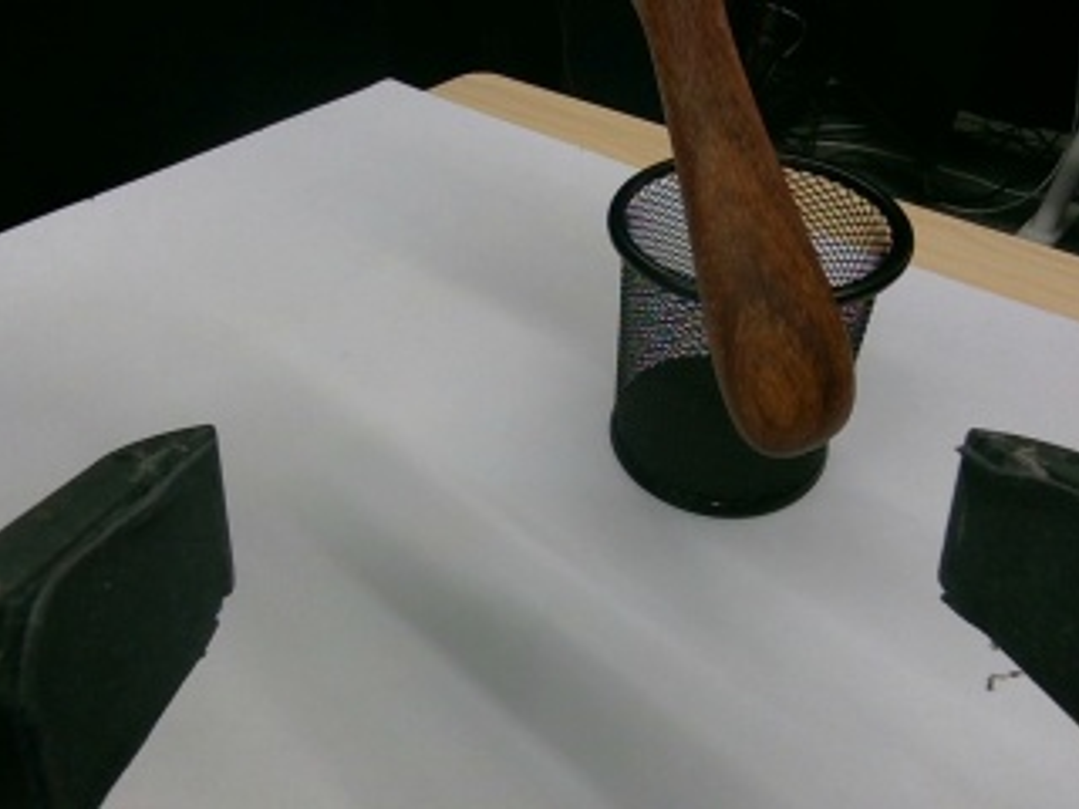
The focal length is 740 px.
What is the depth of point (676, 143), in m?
0.150
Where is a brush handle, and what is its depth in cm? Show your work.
Location: (780, 345)
Opposite edges: (691, 233), (797, 210)
Size in pixels = √((797 − 691)² + (233 − 210)²) = 108 px
Actual size ≈ 2.2 cm
Distance = focal length × actual size / size in pixels = 740 × 2.2 / 108 = 15.1 cm
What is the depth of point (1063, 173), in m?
1.344
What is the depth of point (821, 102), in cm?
185.7
